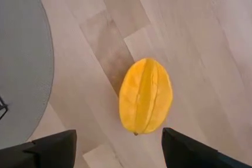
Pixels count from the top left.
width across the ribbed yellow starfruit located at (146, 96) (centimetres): 7.1
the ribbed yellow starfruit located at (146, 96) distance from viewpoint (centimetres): 23.6
